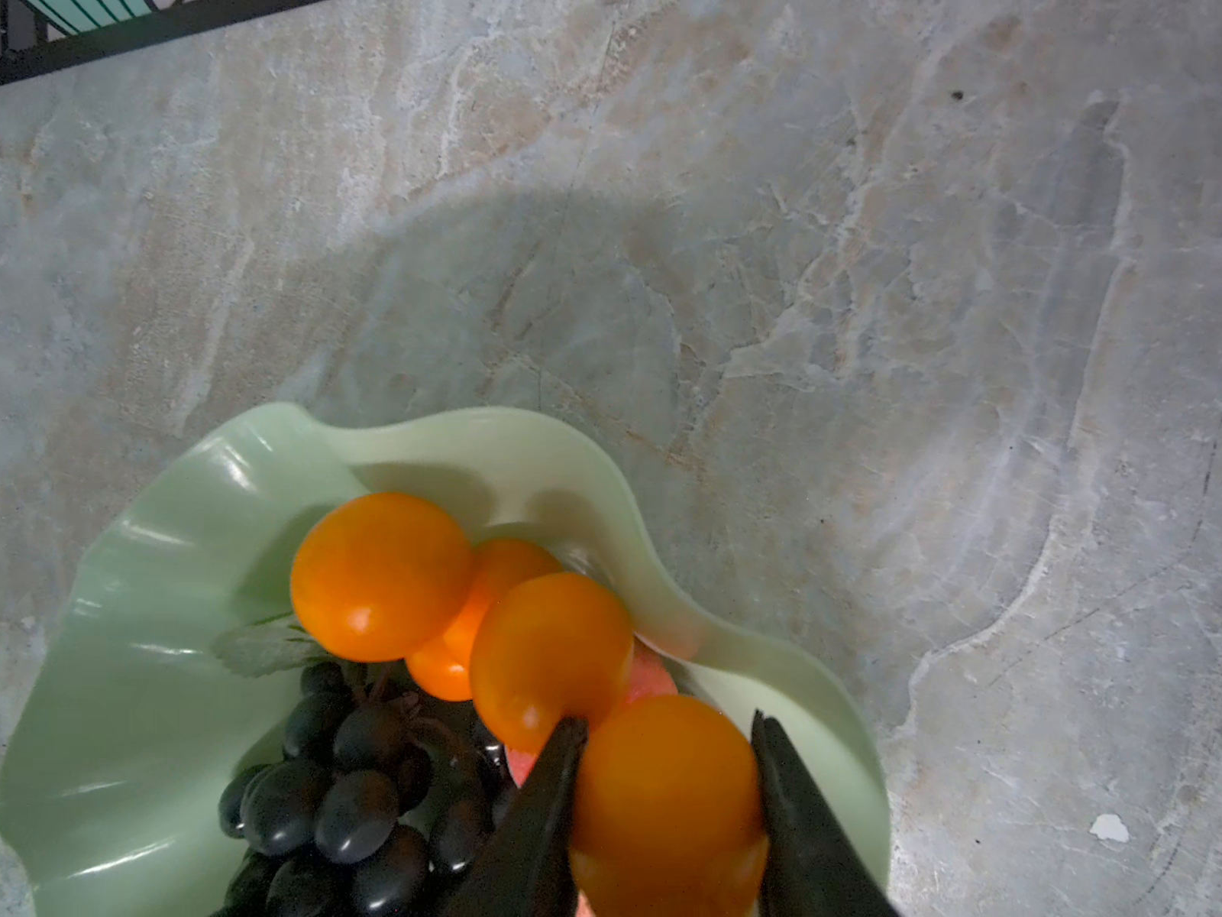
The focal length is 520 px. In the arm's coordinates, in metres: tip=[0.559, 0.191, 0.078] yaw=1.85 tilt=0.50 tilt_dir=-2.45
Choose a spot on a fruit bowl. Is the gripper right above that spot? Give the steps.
Fruit bowl: pixel (483, 436)
Where the gripper would land: (659, 746)
Error right in the picture ≈ -0.037 m
Error up in the picture ≈ 0.053 m
Picture right, in the arm's axes = (cos(yaw), sin(yaw)) = (cos(1.85), sin(1.85)) = (-0.276, 0.961)
Picture up, in the arm's axes = (-sin(yaw), cos(yaw)) = (-0.961, -0.276)
Move = error right × picture right + error up × picture up = -0.037 × (-0.276, 0.961) + 0.053 × (-0.961, -0.276) = (-0.041, -0.050) m
Goal = tip + move = (0.559, 0.191) + (-0.041, -0.050) = (0.518, 0.141) m
Length of the move = √((-0.041)² + (-0.050)²) = 0.065 m
Lined up (within 0.02 m)? 0.065 ≥ 0.02, so no
